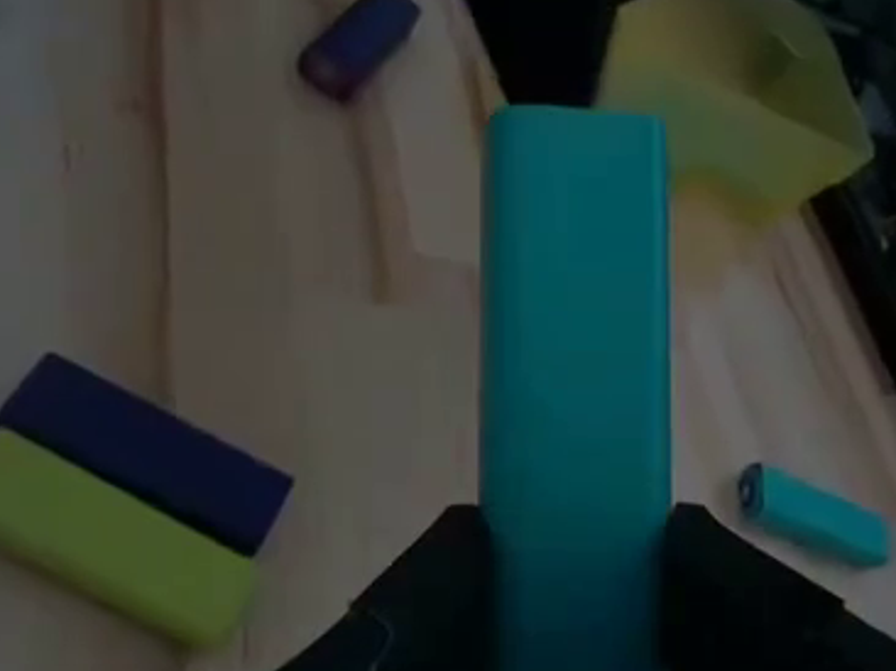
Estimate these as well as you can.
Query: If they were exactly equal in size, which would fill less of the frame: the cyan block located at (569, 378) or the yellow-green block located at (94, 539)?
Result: the yellow-green block
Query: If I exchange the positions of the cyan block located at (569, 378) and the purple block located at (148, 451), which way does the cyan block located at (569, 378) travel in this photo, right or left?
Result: left
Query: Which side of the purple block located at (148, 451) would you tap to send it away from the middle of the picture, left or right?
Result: right
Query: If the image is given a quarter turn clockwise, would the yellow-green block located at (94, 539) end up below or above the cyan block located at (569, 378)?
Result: above
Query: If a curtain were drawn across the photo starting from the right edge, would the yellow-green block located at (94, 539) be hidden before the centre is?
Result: no
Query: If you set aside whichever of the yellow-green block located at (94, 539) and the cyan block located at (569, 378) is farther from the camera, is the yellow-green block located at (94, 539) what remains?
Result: no
